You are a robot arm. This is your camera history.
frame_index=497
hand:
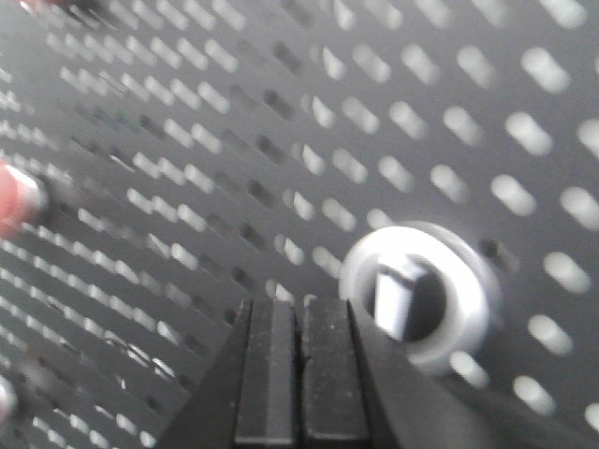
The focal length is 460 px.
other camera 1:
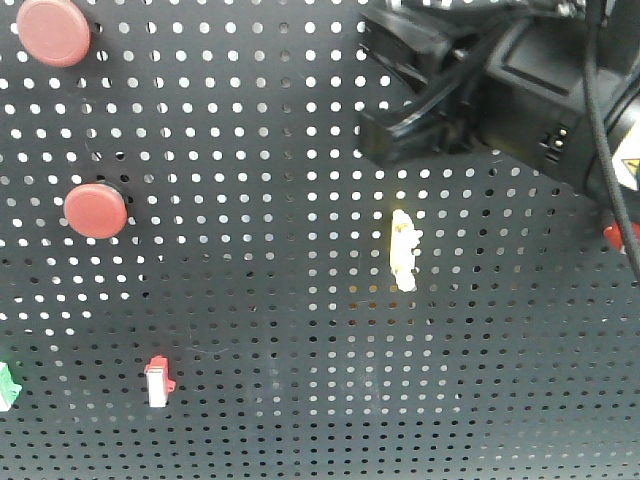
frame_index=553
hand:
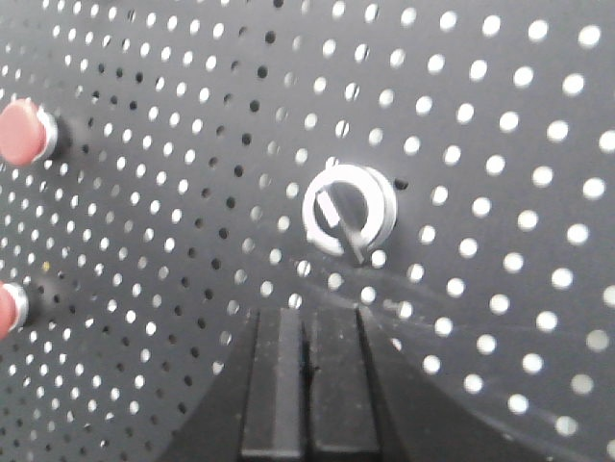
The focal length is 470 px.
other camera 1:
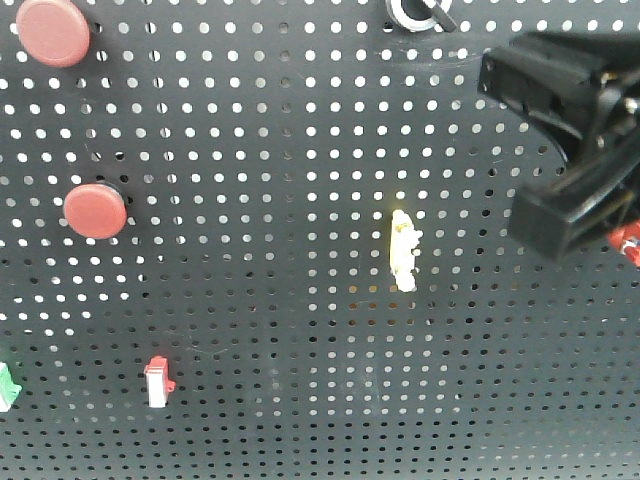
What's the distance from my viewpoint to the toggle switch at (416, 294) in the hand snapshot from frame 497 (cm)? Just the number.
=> 12.2
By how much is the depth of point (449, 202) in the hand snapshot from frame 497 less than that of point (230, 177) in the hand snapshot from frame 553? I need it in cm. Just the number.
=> 10.2
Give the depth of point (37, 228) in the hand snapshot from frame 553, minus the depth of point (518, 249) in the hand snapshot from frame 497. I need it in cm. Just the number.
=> 18.4
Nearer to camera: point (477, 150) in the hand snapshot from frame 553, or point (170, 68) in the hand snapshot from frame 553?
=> point (477, 150) in the hand snapshot from frame 553
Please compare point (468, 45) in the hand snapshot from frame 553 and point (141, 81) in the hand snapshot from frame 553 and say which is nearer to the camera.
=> point (468, 45) in the hand snapshot from frame 553
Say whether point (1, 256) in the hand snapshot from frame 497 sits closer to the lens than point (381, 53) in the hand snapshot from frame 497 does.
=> No
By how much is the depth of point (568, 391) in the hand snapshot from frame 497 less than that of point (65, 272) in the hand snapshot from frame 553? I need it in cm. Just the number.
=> 18.4
